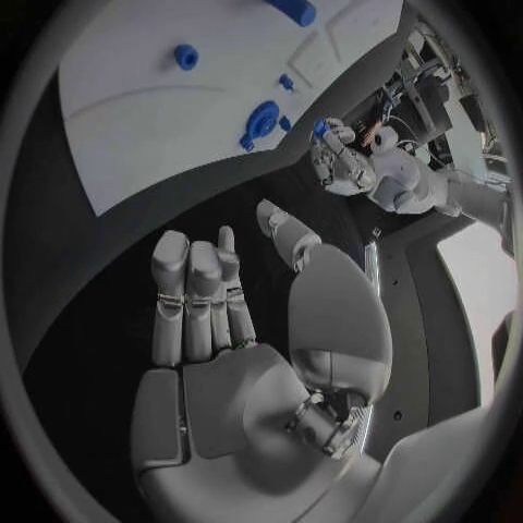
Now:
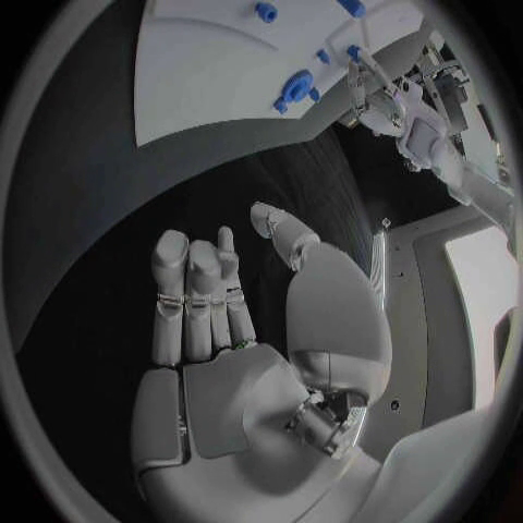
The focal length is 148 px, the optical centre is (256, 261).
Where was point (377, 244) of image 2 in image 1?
[369, 254]
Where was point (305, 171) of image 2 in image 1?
[291, 193]
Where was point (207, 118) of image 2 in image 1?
[165, 173]
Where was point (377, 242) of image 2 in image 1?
[369, 252]
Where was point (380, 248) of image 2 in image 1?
[373, 258]
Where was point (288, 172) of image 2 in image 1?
[273, 196]
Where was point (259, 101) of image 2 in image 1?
[222, 143]
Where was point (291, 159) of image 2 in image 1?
[276, 183]
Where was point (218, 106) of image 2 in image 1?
[174, 160]
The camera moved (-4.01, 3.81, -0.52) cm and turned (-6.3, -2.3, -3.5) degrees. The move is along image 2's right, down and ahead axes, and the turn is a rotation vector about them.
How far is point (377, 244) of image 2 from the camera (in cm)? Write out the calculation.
Match in image 1: (369, 254)
Lens distortion: too large to triangulate
Estimated depth ~ 238.1 cm
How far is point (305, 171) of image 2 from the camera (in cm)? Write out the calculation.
Match in image 1: (291, 193)
Lens distortion: too large to triangulate
Estimated depth ~ 115.2 cm
